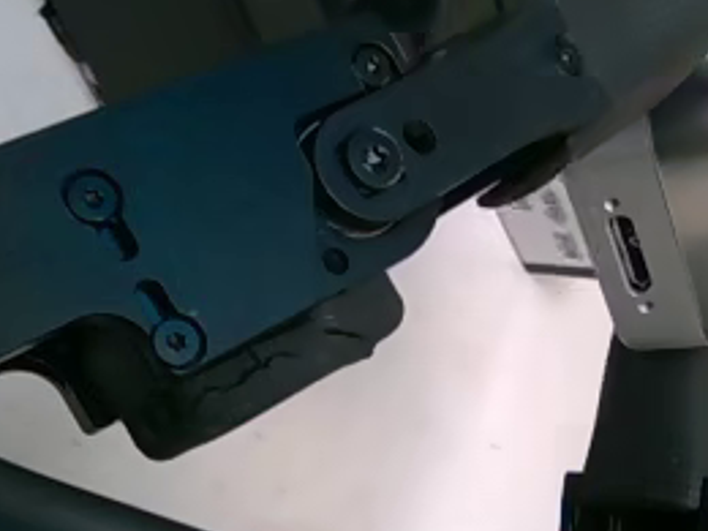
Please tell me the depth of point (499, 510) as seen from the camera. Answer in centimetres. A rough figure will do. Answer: approx. 36 cm
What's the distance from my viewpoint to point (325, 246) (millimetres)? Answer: approx. 89 mm
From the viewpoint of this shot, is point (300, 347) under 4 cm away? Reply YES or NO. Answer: NO
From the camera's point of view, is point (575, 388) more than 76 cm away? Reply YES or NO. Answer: NO
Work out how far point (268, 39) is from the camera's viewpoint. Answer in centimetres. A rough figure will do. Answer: approx. 18 cm
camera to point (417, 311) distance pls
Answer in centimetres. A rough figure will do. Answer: approx. 31 cm
